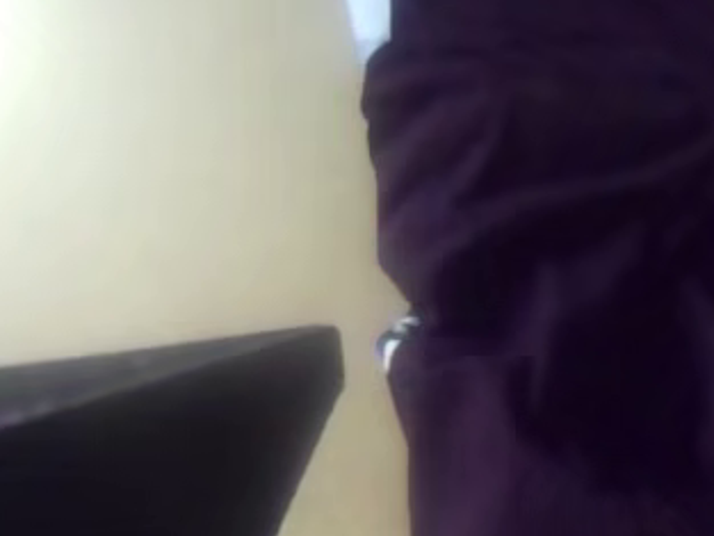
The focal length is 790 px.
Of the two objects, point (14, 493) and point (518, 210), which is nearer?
point (14, 493)

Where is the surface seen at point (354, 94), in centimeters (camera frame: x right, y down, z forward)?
(-0.2, -7.2, 32.5)

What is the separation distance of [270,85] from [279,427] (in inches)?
10.17

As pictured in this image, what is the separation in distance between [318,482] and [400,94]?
0.155 m

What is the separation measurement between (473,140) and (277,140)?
0.100 metres

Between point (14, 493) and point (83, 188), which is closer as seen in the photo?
point (14, 493)

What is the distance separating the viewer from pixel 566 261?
0.256 m

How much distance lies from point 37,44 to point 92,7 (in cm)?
3.7

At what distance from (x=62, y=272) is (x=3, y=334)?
0.161 feet

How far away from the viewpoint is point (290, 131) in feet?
1.085

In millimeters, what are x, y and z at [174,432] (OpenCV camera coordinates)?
(-19, 17, 77)

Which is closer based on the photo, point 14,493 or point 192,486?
point 14,493

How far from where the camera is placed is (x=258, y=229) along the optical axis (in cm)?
33.0

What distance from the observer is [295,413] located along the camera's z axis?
103mm

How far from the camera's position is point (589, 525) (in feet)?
0.730

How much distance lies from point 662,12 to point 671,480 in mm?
163

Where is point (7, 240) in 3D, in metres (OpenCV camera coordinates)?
(-0.178, -0.007, 0.368)

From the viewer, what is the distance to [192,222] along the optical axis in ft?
1.111

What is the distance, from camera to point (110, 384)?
0.071 metres

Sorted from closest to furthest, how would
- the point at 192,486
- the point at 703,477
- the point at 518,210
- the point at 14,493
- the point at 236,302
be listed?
the point at 14,493
the point at 192,486
the point at 703,477
the point at 518,210
the point at 236,302

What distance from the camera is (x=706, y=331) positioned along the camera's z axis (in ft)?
0.746

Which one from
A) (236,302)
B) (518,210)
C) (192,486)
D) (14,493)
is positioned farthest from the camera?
(236,302)

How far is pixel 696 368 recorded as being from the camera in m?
0.228
